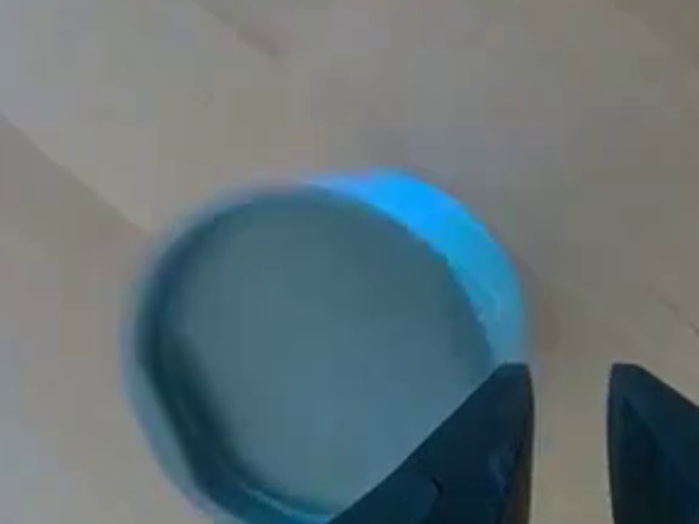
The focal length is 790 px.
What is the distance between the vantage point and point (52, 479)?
0.663 ft

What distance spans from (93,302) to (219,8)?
0.07 m

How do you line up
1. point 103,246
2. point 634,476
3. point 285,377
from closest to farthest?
point 634,476 < point 285,377 < point 103,246

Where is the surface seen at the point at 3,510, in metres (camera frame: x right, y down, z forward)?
(-0.083, 0.061, 0.210)

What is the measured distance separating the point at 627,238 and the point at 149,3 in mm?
107

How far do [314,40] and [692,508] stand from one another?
4.55 inches

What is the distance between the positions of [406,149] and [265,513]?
0.07 metres

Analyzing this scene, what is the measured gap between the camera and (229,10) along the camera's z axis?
0.16 meters

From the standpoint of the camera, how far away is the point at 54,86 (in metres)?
0.18

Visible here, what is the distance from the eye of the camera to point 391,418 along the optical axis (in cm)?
13.3

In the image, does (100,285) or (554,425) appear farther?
(100,285)

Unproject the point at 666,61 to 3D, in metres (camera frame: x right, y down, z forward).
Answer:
(0.055, -0.035, 0.129)

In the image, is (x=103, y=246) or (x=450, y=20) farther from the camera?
(x=103, y=246)

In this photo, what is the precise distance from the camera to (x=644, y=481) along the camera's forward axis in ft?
0.27

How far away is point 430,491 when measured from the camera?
6.8cm

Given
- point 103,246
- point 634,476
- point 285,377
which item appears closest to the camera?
point 634,476

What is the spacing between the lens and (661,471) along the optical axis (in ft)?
0.25

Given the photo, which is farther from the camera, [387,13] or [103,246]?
[103,246]

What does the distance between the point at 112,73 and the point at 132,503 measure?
0.319ft

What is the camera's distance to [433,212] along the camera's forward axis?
0.450 feet

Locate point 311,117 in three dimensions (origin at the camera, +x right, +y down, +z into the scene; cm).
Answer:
(-0.7, -2.8, 15.8)

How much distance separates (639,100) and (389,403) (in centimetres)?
6.8

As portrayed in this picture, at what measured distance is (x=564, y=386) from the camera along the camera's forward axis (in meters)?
0.15
